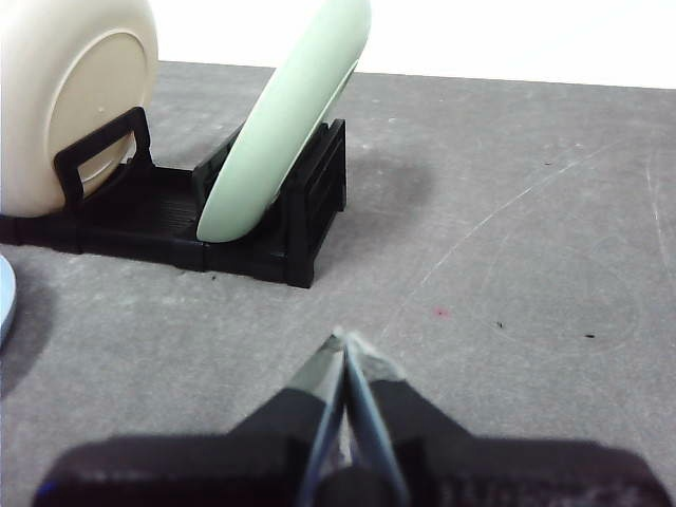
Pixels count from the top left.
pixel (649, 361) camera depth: 27.3 cm
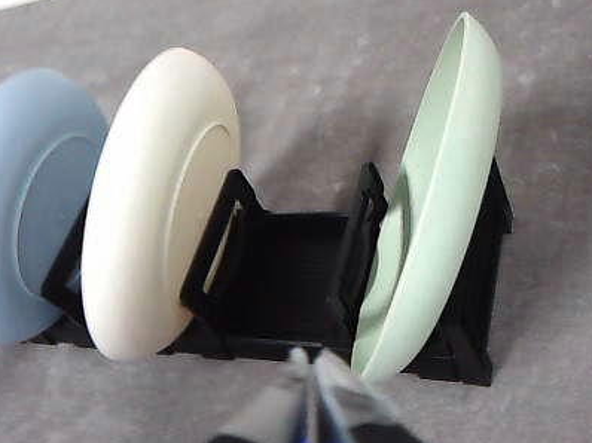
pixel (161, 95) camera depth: 35.6 cm
